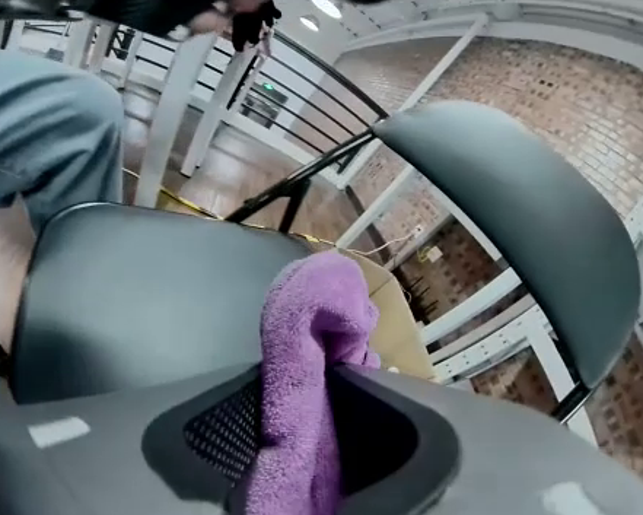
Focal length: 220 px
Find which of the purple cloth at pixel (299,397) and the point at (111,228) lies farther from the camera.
point at (111,228)
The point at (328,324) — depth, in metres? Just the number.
0.086
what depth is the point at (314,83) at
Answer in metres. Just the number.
1.797
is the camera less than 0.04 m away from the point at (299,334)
Nope
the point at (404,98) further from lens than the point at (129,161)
Yep
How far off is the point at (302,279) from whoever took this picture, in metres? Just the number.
0.093
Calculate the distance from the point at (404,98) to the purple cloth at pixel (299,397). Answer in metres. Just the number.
3.062
